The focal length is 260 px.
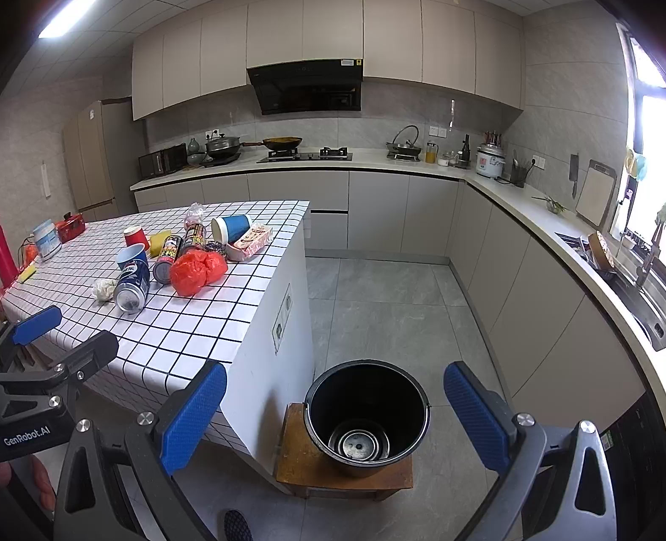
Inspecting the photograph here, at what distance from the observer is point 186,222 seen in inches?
22.18

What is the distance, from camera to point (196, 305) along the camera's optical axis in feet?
1.24

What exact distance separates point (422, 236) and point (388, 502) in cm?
178.4

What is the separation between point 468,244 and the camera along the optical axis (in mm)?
1611

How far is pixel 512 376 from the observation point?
3.197 feet

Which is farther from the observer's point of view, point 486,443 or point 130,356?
point 130,356

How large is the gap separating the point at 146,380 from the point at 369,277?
175.2 centimetres

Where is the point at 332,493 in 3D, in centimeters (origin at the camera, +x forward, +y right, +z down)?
(68.9, -0.3, 80.7)

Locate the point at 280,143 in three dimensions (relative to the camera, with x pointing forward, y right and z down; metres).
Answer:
(1.848, -0.410, -1.003)

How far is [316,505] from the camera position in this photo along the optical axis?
0.67 meters

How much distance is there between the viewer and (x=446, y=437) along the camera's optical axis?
89.1 cm

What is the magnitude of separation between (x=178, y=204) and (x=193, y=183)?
0.895ft

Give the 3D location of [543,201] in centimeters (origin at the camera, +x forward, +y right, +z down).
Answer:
(127.2, 140.3, -49.3)

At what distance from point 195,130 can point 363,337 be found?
245.3 centimetres

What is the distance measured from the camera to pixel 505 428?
0.06m

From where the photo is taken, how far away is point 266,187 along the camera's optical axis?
183.8 centimetres

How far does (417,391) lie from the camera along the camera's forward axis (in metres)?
0.45

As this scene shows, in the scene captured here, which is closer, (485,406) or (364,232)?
(485,406)

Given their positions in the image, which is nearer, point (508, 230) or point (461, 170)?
point (508, 230)

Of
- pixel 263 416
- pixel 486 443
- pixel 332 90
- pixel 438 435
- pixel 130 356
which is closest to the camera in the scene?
pixel 486 443

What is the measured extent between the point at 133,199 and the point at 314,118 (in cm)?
194.6

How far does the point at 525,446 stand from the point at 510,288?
1.34 m

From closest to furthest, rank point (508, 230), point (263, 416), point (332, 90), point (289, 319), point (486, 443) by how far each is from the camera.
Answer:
point (486, 443), point (263, 416), point (289, 319), point (508, 230), point (332, 90)
